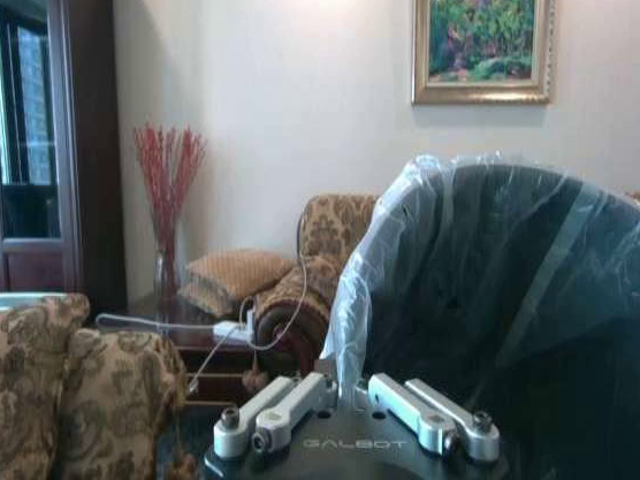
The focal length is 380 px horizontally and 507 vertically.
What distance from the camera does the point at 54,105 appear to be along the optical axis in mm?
1863

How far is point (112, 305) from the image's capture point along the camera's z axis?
2.148 m

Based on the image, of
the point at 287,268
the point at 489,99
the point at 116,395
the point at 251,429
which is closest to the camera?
the point at 251,429

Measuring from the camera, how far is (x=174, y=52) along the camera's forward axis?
2.238 metres

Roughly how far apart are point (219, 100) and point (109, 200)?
76.1 cm

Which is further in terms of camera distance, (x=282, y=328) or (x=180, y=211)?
(x=180, y=211)

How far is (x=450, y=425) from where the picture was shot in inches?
5.14

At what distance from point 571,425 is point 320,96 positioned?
2088mm

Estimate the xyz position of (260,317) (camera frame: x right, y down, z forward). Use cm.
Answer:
(-21.6, 21.4, 138.7)

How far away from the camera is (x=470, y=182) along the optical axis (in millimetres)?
227

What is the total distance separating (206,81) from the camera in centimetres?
223.6

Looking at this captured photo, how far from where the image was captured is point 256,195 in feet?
7.353

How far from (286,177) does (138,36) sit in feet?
3.566

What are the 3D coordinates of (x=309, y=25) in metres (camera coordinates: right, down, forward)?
(-0.060, -0.935, 2.186)

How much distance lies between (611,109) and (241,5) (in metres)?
2.174

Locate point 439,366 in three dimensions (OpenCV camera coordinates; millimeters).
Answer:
(86, 68, 265)

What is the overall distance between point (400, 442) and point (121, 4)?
266.9 cm

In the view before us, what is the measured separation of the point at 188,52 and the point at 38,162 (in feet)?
2.975

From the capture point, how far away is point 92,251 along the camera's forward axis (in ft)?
6.527

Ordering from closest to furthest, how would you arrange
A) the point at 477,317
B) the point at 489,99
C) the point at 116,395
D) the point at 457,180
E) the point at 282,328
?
1. the point at 457,180
2. the point at 477,317
3. the point at 116,395
4. the point at 282,328
5. the point at 489,99

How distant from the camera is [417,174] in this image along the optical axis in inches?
8.94

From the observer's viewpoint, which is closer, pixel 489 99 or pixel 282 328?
pixel 282 328

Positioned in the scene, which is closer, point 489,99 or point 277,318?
point 277,318
